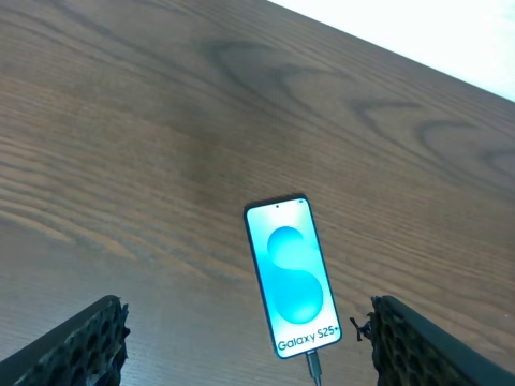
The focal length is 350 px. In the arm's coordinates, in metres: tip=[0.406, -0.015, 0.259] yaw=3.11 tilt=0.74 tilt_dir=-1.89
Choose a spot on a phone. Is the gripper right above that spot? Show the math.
Phone: pixel (300, 310)
Going straight down, the gripper lands at: (175, 291)
Gap right in the image ≈ 0.127 m
Gap up in the image ≈ -0.018 m
Image right, in the arm's axes = (cos(yaw), sin(yaw)) = (cos(3.11), sin(3.11)) = (-1.000, 0.032)
Image up, in the arm's axes = (-sin(yaw), cos(yaw)) = (-0.032, -1.000)
Move = gap right · image right + gap up · image up = 0.127 · (-1.000, 0.032) + (-0.018) · (-0.032, -1.000) = (-0.126, 0.022) m
Target = tip + move = (0.406, -0.015) + (-0.126, 0.022) = (0.280, 0.007) m
Distance to move = √((-0.126)² + 0.022²) = 0.128 m
Lined up (within 0.02 m)? 0.128 ≥ 0.02, so no
